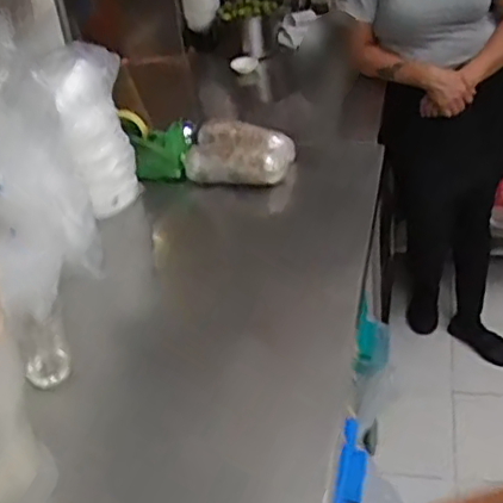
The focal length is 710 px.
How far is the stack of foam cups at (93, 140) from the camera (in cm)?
123.7
